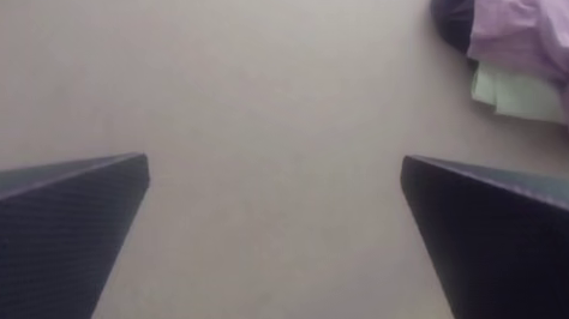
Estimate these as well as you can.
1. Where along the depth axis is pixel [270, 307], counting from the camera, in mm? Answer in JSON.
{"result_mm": 365}
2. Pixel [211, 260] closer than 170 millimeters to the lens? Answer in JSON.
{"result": false}
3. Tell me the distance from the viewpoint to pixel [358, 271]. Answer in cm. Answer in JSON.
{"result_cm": 36.9}
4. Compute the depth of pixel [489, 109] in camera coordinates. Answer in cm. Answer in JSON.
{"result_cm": 38.7}
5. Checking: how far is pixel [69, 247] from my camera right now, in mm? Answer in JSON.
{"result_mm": 73}
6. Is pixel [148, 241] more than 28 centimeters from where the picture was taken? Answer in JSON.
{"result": true}
